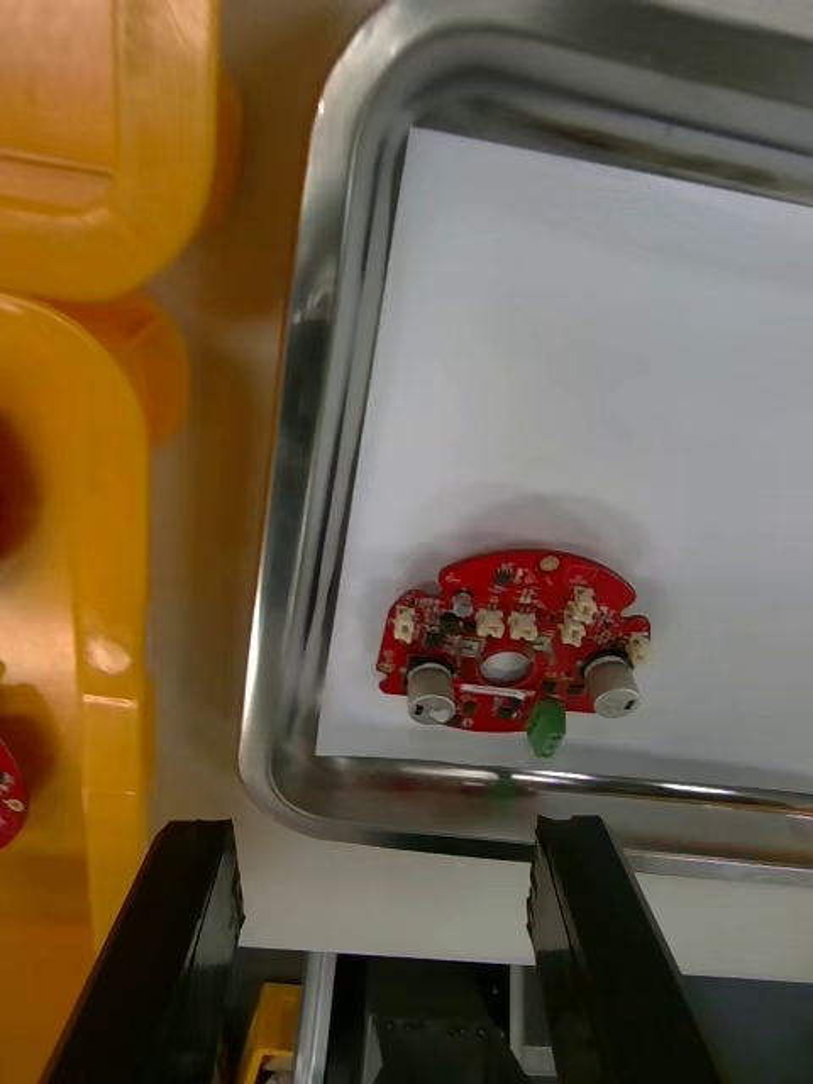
camera proximity the metal tray at pixel (634, 88) vs the green terminal block at pixel (546, 729) = metal tray
lens-to-round red circuit board at pixel (542, 615) distance (inches) = 9
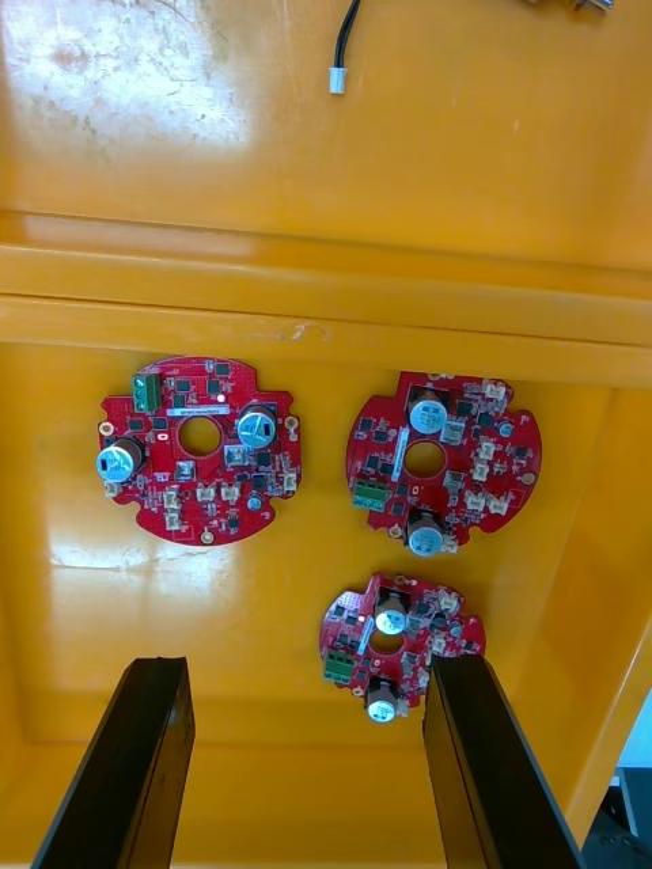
lens-to-green terminal block at pixel (146, 394) distance (inches) = 9
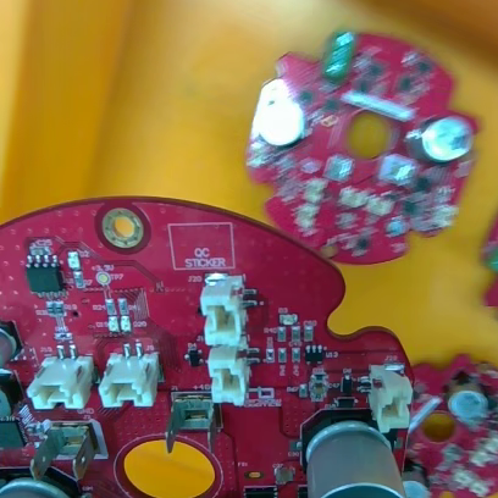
lens-to-green terminal block at pixel (338, 54) distance (inches) = 7
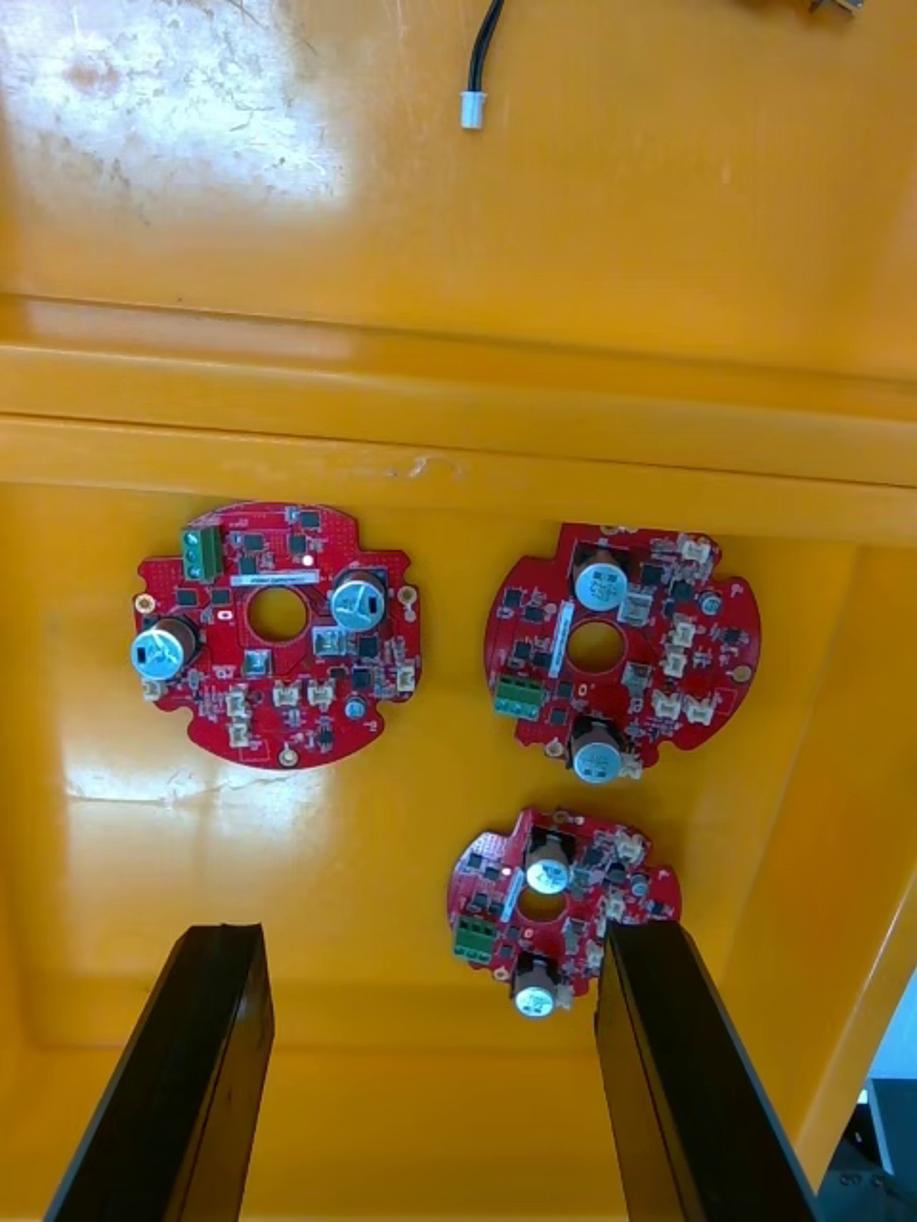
lens-to-green terminal block at pixel (201, 554) distance (inches) = 9
